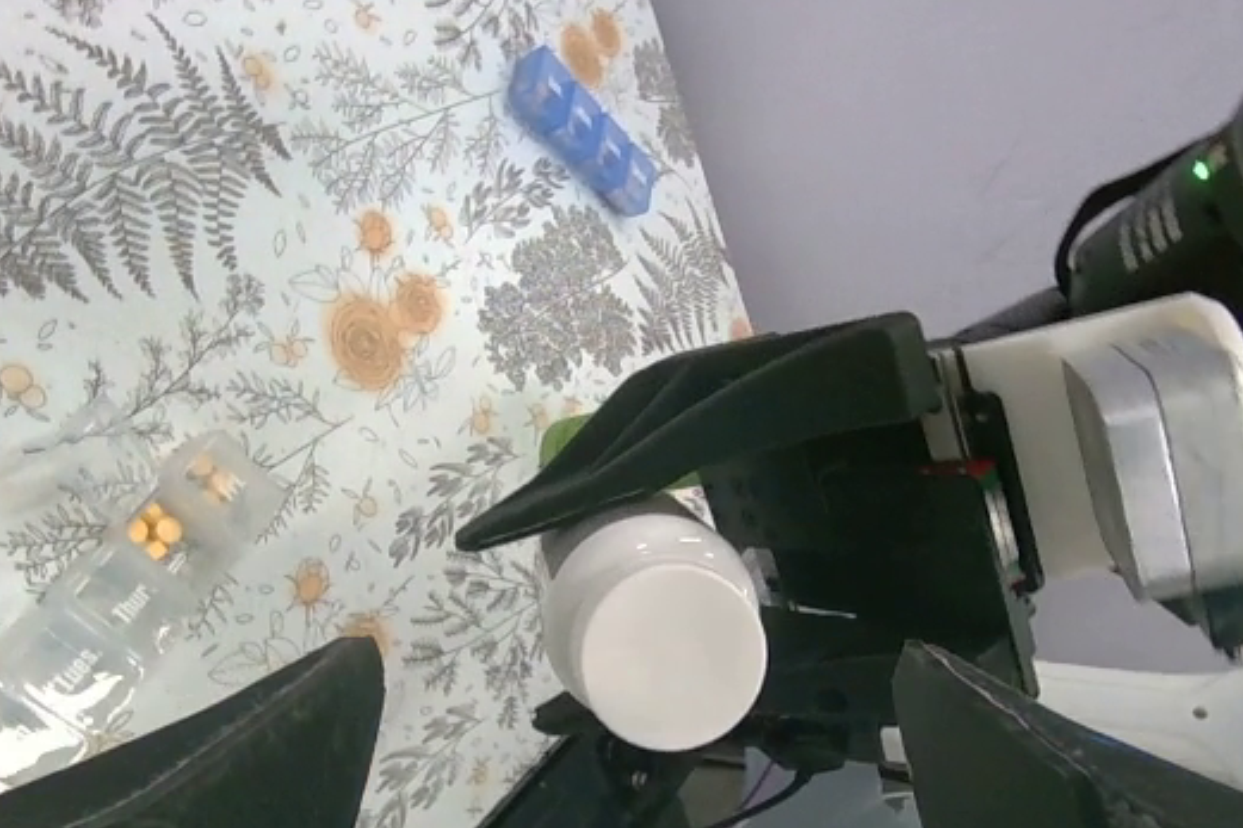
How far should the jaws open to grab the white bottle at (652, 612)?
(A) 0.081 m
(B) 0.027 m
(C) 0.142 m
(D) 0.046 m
(D)
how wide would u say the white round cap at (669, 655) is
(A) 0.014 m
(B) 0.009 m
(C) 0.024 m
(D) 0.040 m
(D)
